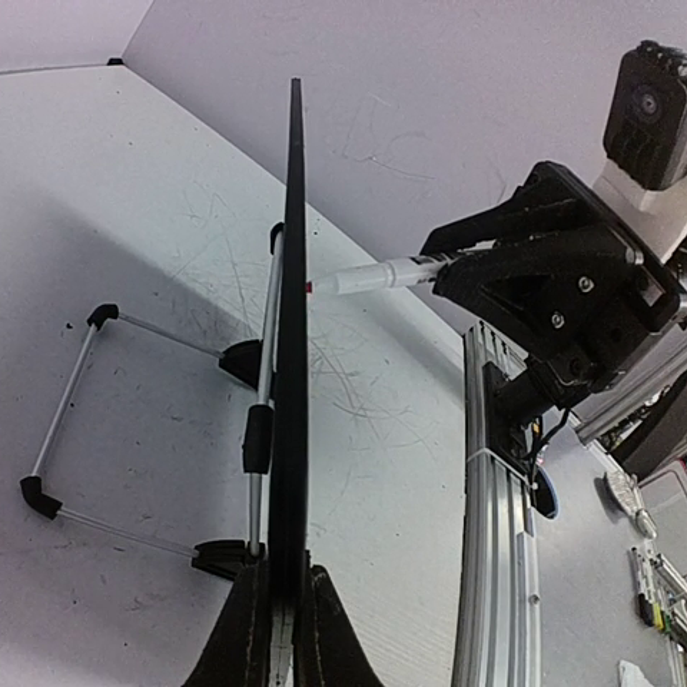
If the jaws kept going straight ahead, would they pass within 40 mm of the white marker seen at (415, 271)?
A: No
B: Yes
A
If the gripper moves 41 mm in the direction it points, is it still short of the white marker seen at (415, 271), or not?
A: Yes
B: No
A
